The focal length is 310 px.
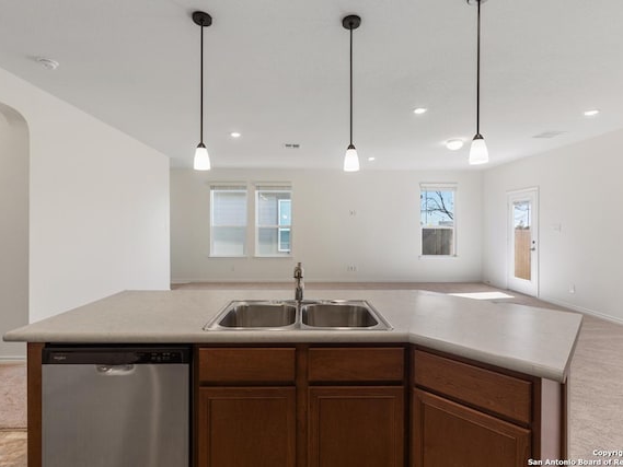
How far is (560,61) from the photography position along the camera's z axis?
2447 millimetres

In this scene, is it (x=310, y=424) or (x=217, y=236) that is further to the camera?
(x=217, y=236)

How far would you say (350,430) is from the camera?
4.39 ft

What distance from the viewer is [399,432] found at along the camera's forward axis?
134 centimetres

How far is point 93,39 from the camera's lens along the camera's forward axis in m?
2.13

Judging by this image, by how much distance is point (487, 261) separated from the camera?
22.7 ft

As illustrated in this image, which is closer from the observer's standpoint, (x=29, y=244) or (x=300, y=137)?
(x=29, y=244)

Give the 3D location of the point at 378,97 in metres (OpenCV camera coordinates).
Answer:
(0.66, -1.35, 3.12)

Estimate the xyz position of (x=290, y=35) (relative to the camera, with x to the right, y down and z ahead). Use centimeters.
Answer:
(-14, -133, 210)

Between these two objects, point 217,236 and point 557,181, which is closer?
point 557,181

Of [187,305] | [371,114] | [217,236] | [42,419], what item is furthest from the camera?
[217,236]

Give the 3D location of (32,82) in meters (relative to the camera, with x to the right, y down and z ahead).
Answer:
(-2.54, -1.37, 2.78)

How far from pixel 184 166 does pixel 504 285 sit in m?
7.01

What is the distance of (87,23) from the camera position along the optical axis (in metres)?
1.96

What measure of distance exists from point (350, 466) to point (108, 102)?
377 cm

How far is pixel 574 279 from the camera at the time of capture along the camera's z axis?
479 centimetres

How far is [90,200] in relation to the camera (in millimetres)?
3567

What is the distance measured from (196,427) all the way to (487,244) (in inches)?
279

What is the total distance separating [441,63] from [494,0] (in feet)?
2.31

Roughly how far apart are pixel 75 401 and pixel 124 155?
380cm

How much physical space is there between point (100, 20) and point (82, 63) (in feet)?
2.41

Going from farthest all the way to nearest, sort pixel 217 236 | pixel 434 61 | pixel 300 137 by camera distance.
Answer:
pixel 217 236 > pixel 300 137 > pixel 434 61

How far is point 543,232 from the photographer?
5.34 metres
